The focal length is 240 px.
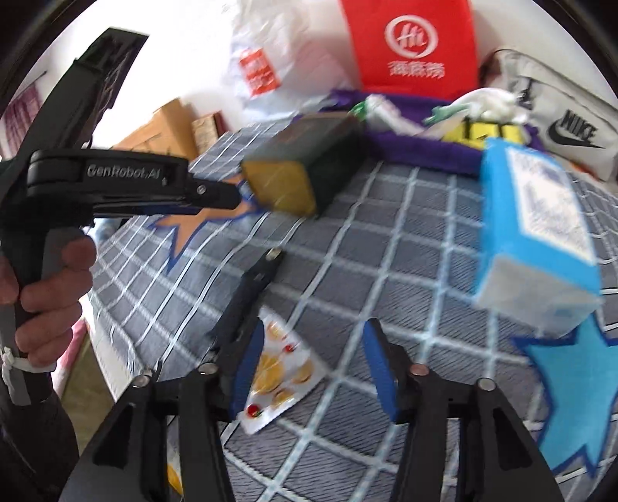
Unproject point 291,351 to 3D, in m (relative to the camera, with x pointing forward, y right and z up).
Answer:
(0.143, -0.015, -0.056)

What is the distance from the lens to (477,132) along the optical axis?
217 millimetres

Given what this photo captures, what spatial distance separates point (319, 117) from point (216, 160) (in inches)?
9.35

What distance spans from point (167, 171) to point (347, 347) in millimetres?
135

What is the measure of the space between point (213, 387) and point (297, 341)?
0.08 metres

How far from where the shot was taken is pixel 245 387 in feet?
0.25

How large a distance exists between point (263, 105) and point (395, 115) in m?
0.29

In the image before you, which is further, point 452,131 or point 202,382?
point 452,131

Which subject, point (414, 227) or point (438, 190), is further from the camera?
point (438, 190)

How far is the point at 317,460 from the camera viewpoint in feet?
0.32

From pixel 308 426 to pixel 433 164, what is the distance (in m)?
0.26

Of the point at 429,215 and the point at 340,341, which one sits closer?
the point at 340,341

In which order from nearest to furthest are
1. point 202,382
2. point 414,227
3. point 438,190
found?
point 202,382
point 414,227
point 438,190

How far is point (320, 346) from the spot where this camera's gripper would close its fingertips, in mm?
20

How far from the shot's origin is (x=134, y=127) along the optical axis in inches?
36.31

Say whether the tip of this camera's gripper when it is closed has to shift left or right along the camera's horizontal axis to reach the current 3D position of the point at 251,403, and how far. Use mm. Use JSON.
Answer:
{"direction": "left", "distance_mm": 40}

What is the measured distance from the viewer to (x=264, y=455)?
0.10m

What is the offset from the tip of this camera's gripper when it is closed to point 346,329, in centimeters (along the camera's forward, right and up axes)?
(1.5, 1.9, -0.5)

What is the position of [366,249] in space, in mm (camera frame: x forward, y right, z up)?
(180, 40, 10)

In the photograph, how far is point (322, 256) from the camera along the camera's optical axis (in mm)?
186

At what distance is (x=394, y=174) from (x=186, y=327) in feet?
0.82

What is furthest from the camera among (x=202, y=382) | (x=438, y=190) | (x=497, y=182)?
(x=438, y=190)

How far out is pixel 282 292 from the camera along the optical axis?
172 millimetres

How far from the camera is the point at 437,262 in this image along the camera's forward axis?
0.16 meters

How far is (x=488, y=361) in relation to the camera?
104mm

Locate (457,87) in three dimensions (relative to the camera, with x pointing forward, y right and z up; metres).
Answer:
(0.267, 0.246, 0.300)

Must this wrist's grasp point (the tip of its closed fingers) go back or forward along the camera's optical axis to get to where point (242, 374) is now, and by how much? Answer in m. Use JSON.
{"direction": "back", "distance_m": 0.052}
